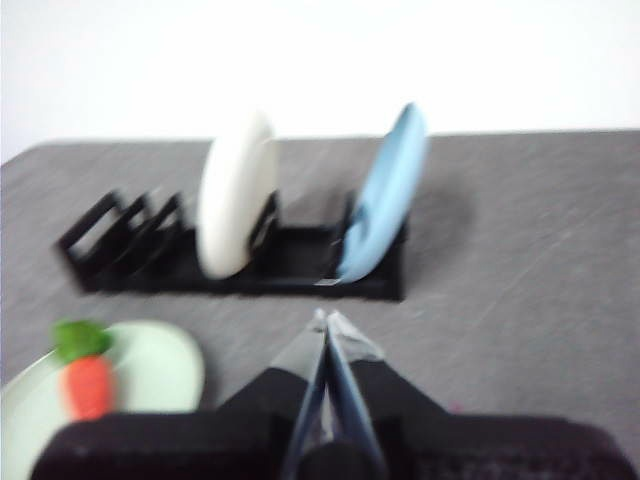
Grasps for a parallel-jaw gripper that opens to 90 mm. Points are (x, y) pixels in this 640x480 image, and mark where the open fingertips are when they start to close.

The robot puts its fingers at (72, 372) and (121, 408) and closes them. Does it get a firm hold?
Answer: No

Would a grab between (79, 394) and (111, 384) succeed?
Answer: No

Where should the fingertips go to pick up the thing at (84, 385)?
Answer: [[51, 401], [139, 376]]

